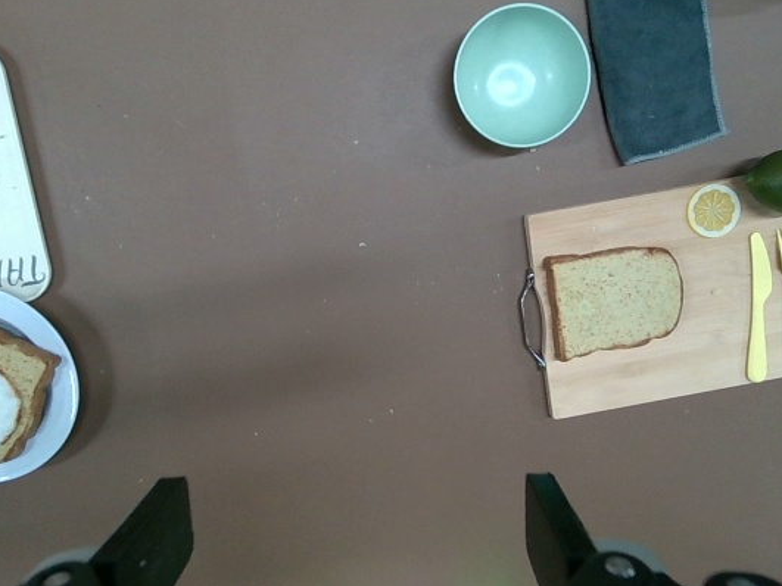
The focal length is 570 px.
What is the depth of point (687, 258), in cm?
63.0
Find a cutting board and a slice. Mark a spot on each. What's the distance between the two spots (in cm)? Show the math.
Cutting board: at (700, 358), depth ≈ 65.0 cm
Slice: at (616, 296), depth ≈ 63.4 cm
Gap in the image plane ≈ 12.6 cm
Depth gap = 65.0 - 63.4 = 1.6 cm
Straight-line distance = √(gap in the image plane² + depth gap²) = √(12.6² + 1.6²) = 12.7 cm
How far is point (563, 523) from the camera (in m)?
0.121
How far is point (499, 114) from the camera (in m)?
0.591
